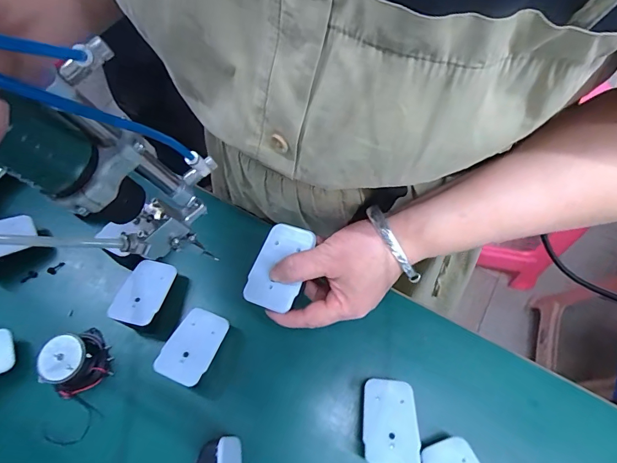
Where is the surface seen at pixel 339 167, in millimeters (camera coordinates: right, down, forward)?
(17, -36, 220)

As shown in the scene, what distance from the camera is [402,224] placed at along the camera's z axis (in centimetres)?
27.6

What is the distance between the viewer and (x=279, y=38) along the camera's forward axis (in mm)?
195

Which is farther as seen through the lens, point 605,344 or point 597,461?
point 605,344

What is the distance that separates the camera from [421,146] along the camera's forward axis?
0.193 meters

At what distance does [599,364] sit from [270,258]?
1.152 m

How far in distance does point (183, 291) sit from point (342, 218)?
19.8cm

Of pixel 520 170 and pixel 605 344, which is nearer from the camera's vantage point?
pixel 520 170

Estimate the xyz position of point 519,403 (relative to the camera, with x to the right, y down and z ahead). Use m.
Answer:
(0.199, 0.162, 0.377)

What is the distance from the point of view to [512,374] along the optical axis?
38.9 cm

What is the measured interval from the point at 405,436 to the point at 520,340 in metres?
0.951

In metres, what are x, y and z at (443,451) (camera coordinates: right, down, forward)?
(0.112, 0.183, 0.331)

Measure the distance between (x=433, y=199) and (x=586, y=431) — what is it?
0.277m

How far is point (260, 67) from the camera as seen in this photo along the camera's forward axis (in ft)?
0.685

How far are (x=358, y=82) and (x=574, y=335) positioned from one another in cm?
126.3

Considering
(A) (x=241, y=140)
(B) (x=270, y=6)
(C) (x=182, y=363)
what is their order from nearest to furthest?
1. (B) (x=270, y=6)
2. (A) (x=241, y=140)
3. (C) (x=182, y=363)

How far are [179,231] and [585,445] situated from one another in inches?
15.67

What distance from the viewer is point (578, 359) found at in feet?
3.648

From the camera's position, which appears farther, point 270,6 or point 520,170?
point 520,170

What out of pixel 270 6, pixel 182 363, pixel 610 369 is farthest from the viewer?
pixel 610 369

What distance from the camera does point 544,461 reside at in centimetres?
35.4

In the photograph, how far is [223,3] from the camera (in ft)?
0.630

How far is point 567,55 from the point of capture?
15.6 cm
